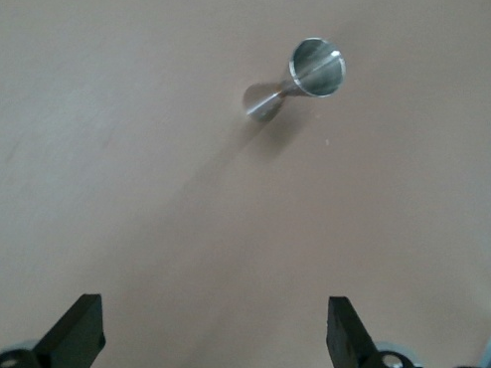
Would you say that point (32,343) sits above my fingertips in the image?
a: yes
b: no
b
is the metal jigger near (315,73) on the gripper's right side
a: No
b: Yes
b
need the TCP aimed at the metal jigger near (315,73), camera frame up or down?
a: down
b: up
b
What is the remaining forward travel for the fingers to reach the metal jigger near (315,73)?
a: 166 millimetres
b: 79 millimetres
a
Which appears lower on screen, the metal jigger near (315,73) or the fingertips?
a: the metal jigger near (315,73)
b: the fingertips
b
